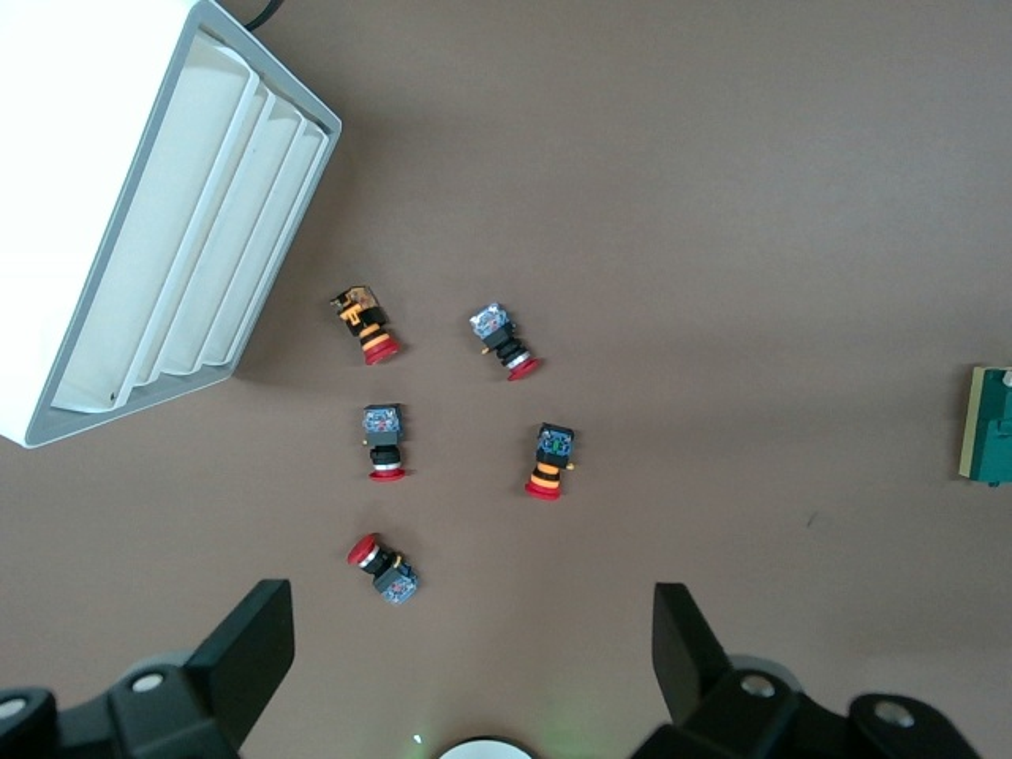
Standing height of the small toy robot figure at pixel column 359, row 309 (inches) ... 1.4
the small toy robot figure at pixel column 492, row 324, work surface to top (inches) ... 1.1
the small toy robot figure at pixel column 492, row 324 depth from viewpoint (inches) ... 24.0
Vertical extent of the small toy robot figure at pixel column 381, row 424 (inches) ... 1.1
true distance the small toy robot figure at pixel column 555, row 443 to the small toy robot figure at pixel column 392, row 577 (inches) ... 9.0
